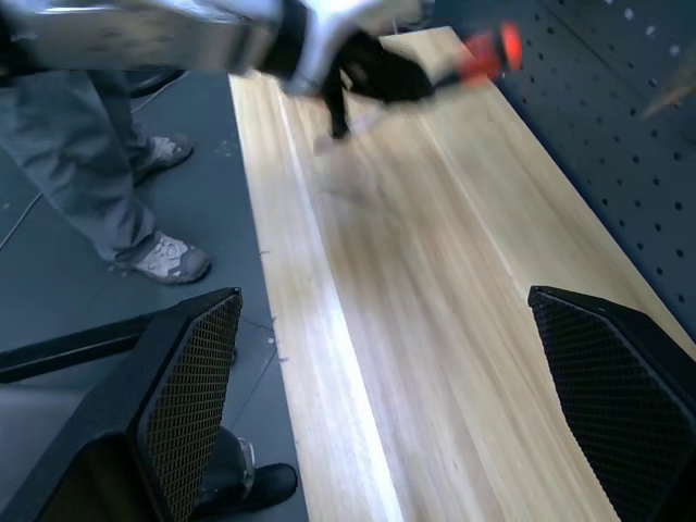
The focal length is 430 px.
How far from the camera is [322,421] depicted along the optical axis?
284 millimetres

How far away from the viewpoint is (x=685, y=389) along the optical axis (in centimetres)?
6.0

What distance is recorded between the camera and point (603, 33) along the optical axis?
315 millimetres

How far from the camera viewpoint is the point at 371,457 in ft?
0.89

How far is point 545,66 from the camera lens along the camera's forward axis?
1.283 ft

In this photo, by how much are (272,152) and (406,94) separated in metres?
0.17

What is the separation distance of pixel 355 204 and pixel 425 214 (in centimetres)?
6.3

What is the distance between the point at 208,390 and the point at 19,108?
0.95m

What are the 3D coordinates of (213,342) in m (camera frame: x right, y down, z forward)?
(-0.025, 0.016, 0.085)

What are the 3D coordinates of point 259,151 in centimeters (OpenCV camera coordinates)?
(-8.4, -11.0, 43.3)

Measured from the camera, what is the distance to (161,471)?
6.3cm

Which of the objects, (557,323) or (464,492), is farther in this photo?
(464,492)

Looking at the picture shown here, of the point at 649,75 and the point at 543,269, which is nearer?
the point at 649,75

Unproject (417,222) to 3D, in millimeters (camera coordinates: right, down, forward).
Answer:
(65, -33, 374)

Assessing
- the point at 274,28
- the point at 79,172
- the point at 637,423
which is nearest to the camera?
the point at 637,423

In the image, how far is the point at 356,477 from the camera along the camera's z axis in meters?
0.26

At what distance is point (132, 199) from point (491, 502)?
1000mm

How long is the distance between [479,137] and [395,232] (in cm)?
14.8

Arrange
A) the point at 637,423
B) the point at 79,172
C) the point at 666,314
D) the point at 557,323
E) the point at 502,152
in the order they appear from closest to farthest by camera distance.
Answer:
1. the point at 637,423
2. the point at 557,323
3. the point at 666,314
4. the point at 502,152
5. the point at 79,172

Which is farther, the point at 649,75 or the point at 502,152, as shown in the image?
the point at 502,152

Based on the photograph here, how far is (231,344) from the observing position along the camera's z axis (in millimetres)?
96

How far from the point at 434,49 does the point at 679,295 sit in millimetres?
380

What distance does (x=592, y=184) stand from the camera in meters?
0.36
